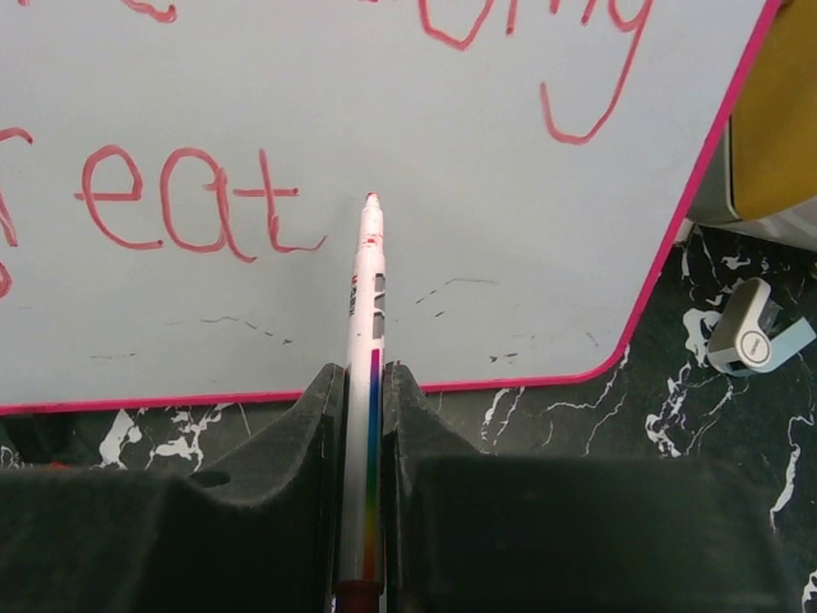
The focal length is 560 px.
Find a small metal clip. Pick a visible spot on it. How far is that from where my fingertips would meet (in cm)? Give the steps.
Where the fingertips would meet: pixel (364, 378), depth ≈ 14.9 cm
Small metal clip: pixel (756, 341), depth ≈ 34.7 cm
Forward = object depth - fingertip depth = 34.7 - 14.9 = 19.8 cm
Right of the fingertips ≈ 23.7 cm
Down from the fingertips ≈ 0.1 cm
Straight-line distance = sqrt(forward^2 + right^2 + down^2) = sqrt(19.8^2 + 23.7^2 + 0.1^2) = 30.9 cm
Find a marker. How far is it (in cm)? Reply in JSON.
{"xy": [360, 577], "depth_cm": 9.8}
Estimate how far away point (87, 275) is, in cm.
23.1
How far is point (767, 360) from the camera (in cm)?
34.5
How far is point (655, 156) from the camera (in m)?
0.231
